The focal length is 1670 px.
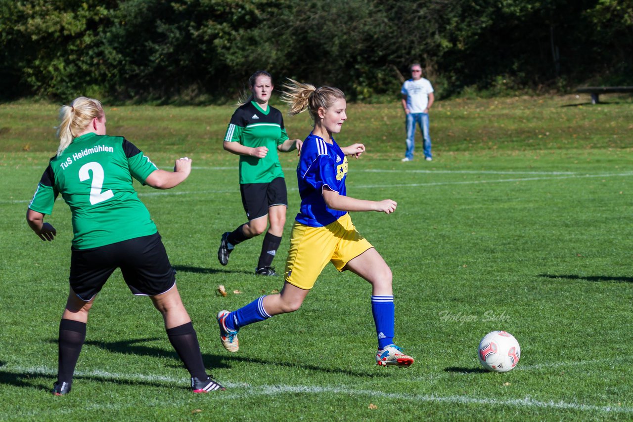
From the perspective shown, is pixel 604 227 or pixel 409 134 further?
pixel 409 134

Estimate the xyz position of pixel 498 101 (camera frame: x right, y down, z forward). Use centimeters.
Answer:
(788, -477, 7244)

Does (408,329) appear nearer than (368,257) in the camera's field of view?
No

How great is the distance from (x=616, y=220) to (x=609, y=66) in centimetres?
5171

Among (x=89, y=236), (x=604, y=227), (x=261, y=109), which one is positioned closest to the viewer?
(x=89, y=236)

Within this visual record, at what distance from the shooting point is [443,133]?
58281mm

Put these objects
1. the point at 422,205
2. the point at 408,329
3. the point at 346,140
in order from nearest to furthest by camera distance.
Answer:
the point at 408,329 < the point at 422,205 < the point at 346,140

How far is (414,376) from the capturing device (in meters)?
10.1

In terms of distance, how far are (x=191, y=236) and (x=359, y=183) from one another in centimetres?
1367

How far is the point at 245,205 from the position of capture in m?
17.8

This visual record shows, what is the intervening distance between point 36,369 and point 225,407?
87.3 inches

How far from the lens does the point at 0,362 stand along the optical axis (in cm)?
1109

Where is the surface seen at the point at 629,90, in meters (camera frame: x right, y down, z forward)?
(11.87, -4.57, 63.41)

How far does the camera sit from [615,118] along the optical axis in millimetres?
56625

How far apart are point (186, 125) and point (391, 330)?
2403 inches

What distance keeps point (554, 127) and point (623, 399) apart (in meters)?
47.9

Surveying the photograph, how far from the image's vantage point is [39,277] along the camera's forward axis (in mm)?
17250

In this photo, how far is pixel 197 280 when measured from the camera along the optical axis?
55.5ft

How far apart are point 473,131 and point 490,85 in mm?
19971

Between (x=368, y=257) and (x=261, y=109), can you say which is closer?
(x=368, y=257)

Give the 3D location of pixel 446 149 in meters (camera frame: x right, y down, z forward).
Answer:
(4.20, -1.97, 54.03)

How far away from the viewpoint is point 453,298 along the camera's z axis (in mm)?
14555

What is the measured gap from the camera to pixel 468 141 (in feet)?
183
